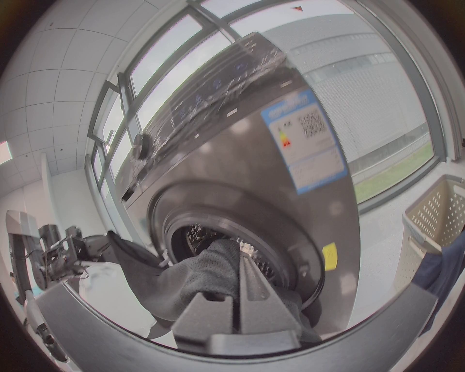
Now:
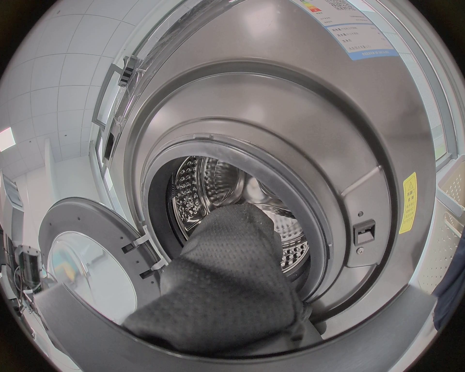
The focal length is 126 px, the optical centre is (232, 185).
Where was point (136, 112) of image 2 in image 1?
[157, 186]
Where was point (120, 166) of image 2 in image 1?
[141, 213]
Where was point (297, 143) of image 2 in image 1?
[264, 228]
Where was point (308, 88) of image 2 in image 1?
[270, 205]
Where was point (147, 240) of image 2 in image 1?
[167, 263]
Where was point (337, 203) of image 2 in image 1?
[286, 253]
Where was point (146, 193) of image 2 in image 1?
[169, 237]
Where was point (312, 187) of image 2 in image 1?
[272, 246]
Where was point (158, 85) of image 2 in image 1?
[175, 176]
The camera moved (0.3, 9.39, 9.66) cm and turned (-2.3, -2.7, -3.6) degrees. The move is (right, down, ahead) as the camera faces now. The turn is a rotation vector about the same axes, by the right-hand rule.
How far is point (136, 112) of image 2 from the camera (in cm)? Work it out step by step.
Match in image 1: (157, 186)
Lens distortion: too large to triangulate
Estimated depth ≈ 14.6 cm
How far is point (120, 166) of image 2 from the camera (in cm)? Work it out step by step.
Match in image 1: (141, 213)
Lens distortion: too large to triangulate
Estimated depth ≈ 22.0 cm
